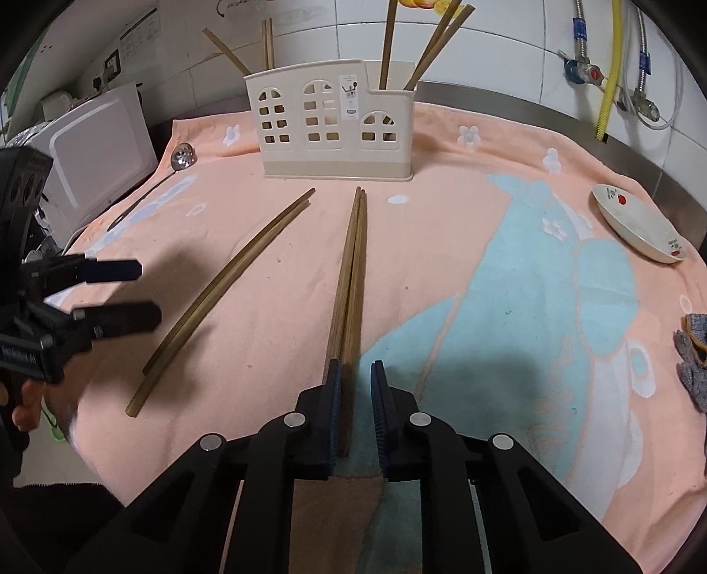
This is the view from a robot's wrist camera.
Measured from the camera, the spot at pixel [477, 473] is 6 cm away.
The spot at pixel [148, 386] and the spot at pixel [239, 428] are 7 cm apart.
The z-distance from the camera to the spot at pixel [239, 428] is 12 cm.
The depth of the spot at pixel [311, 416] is 8 cm.
